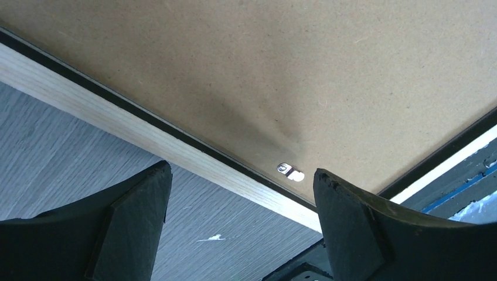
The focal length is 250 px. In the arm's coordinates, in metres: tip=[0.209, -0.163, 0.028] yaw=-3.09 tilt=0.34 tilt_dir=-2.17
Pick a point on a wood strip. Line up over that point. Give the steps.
Wood strip: at (24, 74)
Spot straight below the gripper: (237, 154)
Offset right in the picture: about -0.091 m
Offset up in the picture: about 0.064 m
Picture right, in the arm's axes = (cos(yaw), sin(yaw)) = (cos(-3.09), sin(-3.09)) = (-0.999, -0.052)
Picture up, in the arm's axes = (-sin(yaw), cos(yaw)) = (0.052, -0.999)
Move = offset right * picture right + offset up * picture up = -0.091 * (-0.999, -0.052) + 0.064 * (0.052, -0.999) = (0.094, -0.059) m
New position = tip + move = (0.209, -0.163) + (0.094, -0.059) = (0.303, -0.222) m
Distance to move = sqrt(0.094^2 + (-0.059)^2) = 0.111 m
Already lined up (within 0.02 m)? 0.111 >= 0.02, so no
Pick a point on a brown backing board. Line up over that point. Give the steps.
Brown backing board: at (337, 86)
Spot straight below the gripper: (237, 154)
Offset right in the picture: about 0.060 m
Offset up in the picture: about 0.042 m
Picture right, in the arm's axes = (cos(yaw), sin(yaw)) = (cos(-3.09), sin(-3.09)) = (-0.999, -0.052)
Picture up, in the arm's axes = (-sin(yaw), cos(yaw)) = (0.052, -0.999)
Move = offset right * picture right + offset up * picture up = 0.060 * (-0.999, -0.052) + 0.042 * (0.052, -0.999) = (-0.058, -0.045) m
New position = tip + move = (0.209, -0.163) + (-0.058, -0.045) = (0.151, -0.208) m
Distance to move = sqrt((-0.058)^2 + (-0.045)^2) = 0.073 m
Already lined up (within 0.02 m)? 0.073 >= 0.02, so no
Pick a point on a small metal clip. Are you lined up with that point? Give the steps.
Small metal clip: at (292, 174)
Spot straight below the gripper: (237, 154)
Offset right in the picture: about 0.042 m
Offset up in the picture: about -0.026 m
Picture right, in the arm's axes = (cos(yaw), sin(yaw)) = (cos(-3.09), sin(-3.09)) = (-0.999, -0.052)
Picture up, in the arm's axes = (-sin(yaw), cos(yaw)) = (0.052, -0.999)
Move = offset right * picture right + offset up * picture up = 0.042 * (-0.999, -0.052) + (-0.026) * (0.052, -0.999) = (-0.043, 0.024) m
New position = tip + move = (0.209, -0.163) + (-0.043, 0.024) = (0.166, -0.139) m
Distance to move = sqrt((-0.043)^2 + 0.024^2) = 0.049 m
Lined up (within 0.02 m)? 0.049 >= 0.02, so no
